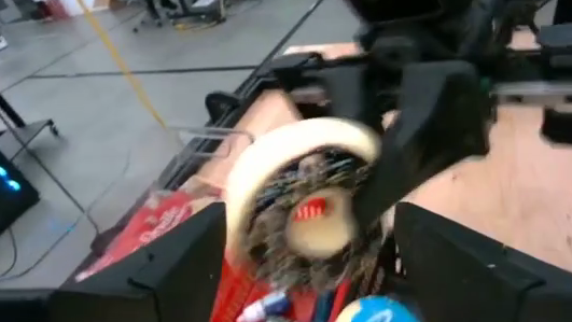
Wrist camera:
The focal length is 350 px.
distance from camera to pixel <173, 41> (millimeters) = 3935
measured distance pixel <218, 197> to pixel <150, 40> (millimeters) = 4409
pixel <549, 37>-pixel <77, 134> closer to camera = pixel <549, 37>
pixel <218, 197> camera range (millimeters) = 389
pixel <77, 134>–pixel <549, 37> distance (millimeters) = 3108
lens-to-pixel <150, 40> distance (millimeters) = 4203
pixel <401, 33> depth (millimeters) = 187
